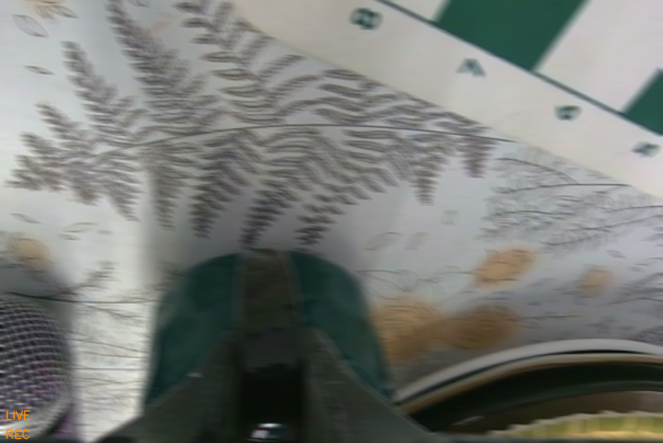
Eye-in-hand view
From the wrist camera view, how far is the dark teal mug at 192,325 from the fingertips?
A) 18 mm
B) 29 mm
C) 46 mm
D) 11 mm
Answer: B)
